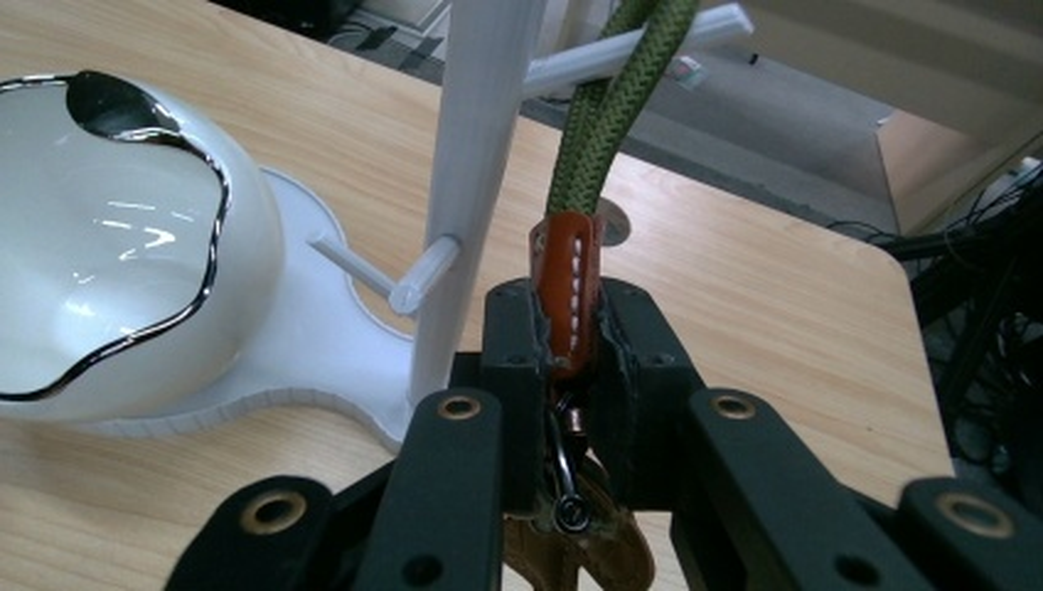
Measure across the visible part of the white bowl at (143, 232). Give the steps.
Real size ~ 12.0 cm
Edges: (141, 84), (141, 412)
Size in the image = 412 - 84 = 328 px
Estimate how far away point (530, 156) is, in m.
0.404
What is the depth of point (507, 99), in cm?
12.5
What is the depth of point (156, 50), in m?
0.384
